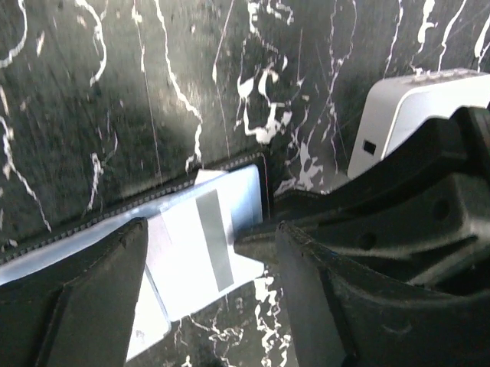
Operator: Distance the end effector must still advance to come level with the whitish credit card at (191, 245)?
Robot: Depth-wise, along the approach, the whitish credit card at (191, 245) lies in front of the fingers by 11 mm.
